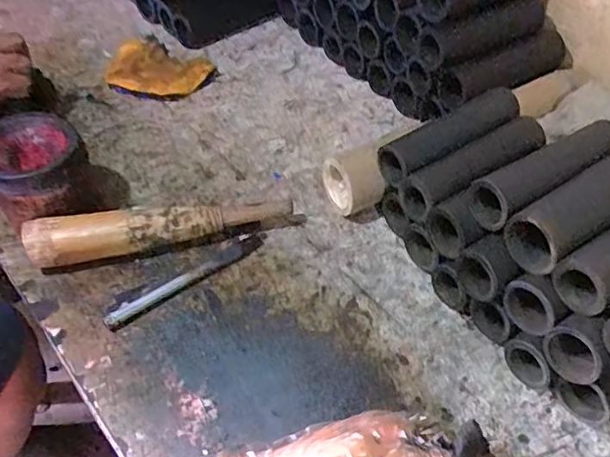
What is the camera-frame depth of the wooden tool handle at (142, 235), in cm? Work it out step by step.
Edge pixels: (23, 247), (297, 216)
Actual span parallel to the image plane ≈ 30.3 cm
Span in pixels = √((297 − 23)² + (247 − 216)²) = 276 px
Focal length ≈ 550 px
Distance from the camera = focal length × actual span / span in pixels = 550 × 30.3 / 276 = 60.4 cm
